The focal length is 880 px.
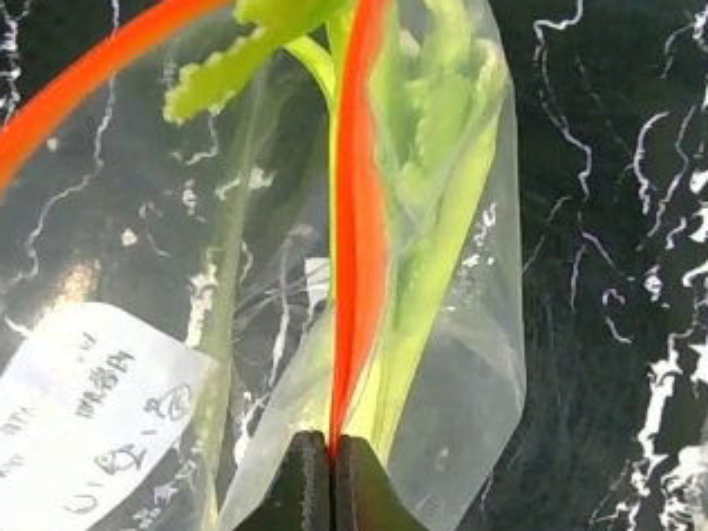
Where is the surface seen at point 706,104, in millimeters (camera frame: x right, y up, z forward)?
(140, 63, 354)

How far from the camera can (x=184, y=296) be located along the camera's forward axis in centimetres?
35.9

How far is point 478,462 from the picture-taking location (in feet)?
1.166

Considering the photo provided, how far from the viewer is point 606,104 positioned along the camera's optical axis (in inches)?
13.99

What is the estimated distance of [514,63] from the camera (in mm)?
356

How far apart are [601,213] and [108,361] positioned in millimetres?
207

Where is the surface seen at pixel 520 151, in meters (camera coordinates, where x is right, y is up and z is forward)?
(0.066, 0.045, 0.356)

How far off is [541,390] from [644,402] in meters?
0.042

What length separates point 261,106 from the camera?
35.2 cm

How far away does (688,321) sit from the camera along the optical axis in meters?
0.354

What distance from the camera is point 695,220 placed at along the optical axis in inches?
13.95

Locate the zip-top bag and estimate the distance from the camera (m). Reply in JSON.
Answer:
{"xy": [66, 402], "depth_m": 0.349}

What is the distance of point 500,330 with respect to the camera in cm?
35.5

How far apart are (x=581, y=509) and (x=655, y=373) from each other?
64 mm

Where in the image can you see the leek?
(404,245)

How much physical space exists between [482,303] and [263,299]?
8.9 cm
